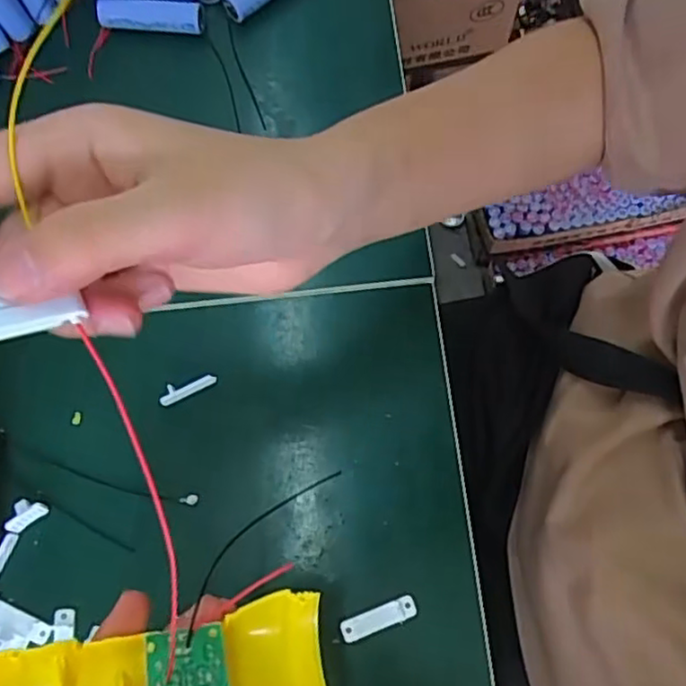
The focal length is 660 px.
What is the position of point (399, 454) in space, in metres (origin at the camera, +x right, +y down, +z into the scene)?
(0.029, 0.058, 0.348)

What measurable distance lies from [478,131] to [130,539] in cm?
25.9

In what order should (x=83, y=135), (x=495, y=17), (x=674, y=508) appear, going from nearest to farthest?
1. (x=83, y=135)
2. (x=674, y=508)
3. (x=495, y=17)

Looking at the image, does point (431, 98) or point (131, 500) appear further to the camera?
point (131, 500)

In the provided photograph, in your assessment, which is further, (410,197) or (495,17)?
(495,17)

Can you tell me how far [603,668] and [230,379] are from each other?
0.25 meters

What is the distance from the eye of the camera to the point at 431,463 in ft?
1.14

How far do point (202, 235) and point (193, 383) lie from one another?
0.592 ft

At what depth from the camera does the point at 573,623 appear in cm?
36.6

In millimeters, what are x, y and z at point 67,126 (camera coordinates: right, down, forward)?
(-77, -61, 184)

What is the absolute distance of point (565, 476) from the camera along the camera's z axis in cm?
37.4

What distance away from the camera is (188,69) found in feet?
1.36

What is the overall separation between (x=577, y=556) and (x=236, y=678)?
0.20 metres

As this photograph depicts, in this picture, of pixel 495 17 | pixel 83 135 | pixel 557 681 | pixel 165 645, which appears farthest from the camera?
pixel 495 17

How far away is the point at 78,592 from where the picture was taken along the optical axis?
0.33 metres

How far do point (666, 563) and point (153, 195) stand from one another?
0.996 feet

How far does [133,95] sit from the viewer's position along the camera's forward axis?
1.350ft

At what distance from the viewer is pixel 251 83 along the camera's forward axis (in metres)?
0.41

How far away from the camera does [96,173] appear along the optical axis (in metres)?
0.19

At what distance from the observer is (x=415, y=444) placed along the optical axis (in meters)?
0.35

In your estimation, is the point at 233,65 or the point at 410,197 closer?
the point at 410,197

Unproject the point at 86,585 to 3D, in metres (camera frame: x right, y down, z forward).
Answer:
(-0.129, 0.122, 0.334)

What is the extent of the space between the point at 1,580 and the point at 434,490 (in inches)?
8.81
